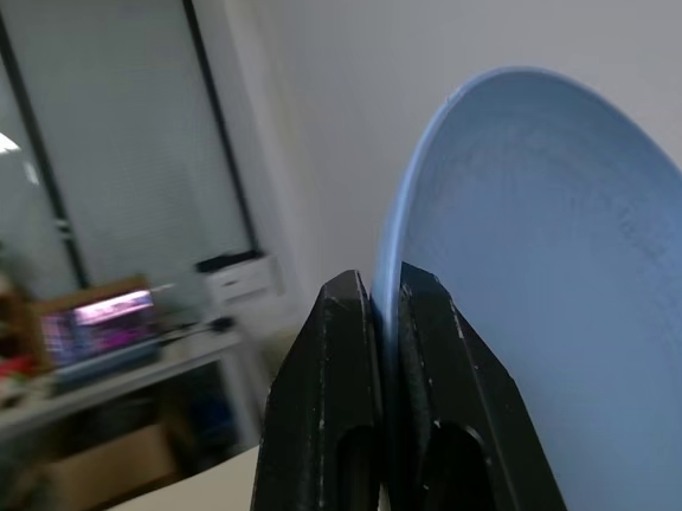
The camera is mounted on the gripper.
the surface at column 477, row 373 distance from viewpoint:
6.7 cm
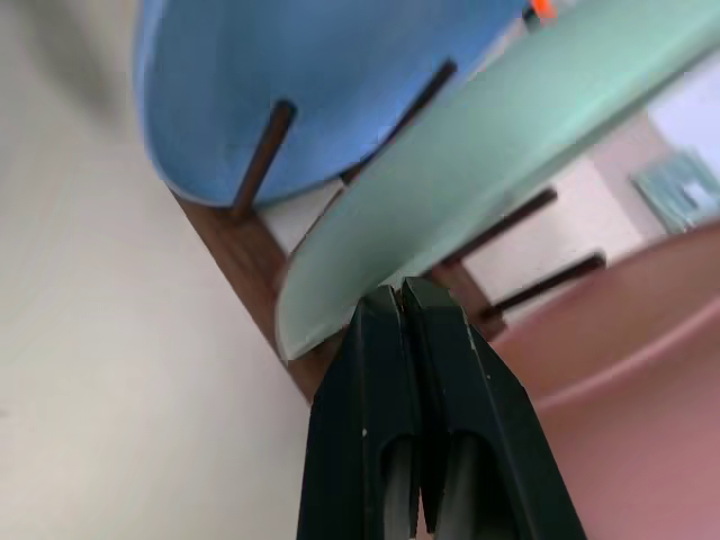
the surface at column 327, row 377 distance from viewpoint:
6.8 cm
